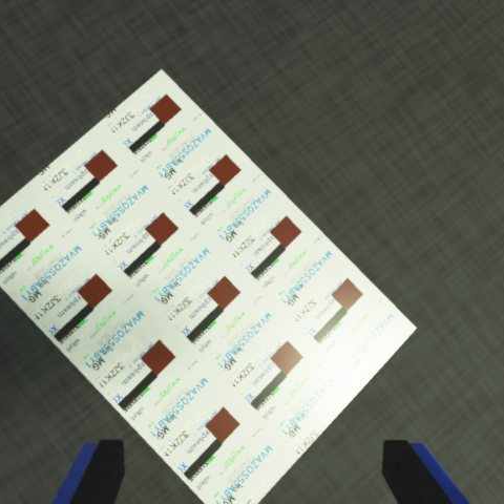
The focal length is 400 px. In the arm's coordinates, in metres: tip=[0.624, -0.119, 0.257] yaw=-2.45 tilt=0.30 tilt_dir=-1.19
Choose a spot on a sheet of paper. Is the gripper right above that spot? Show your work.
Sheet of paper: at (190, 293)
Going straight down, the gripper lands at: (218, 375)
Error right in the image ≈ -0.021 m
Error up in the image ≈ 0.063 m
Image right, in the arm's axes = (cos(yaw), sin(yaw)) = (cos(-2.45), sin(-2.45)) = (-0.770, -0.638)
Image up, in the arm's axes = (-sin(yaw), cos(yaw)) = (0.638, -0.770)
Move = error right · image right + error up · image up = -0.021 · (-0.770, -0.638) + 0.063 · (0.638, -0.770) = (0.056, -0.035) m
New position = tip + move = (0.624, -0.119) + (0.056, -0.035) = (0.680, -0.154) m
Length of the move = √(0.056² + (-0.035)²) = 0.066 m
Lined up (within 0.02 m)? 0.066 ≥ 0.02, so no
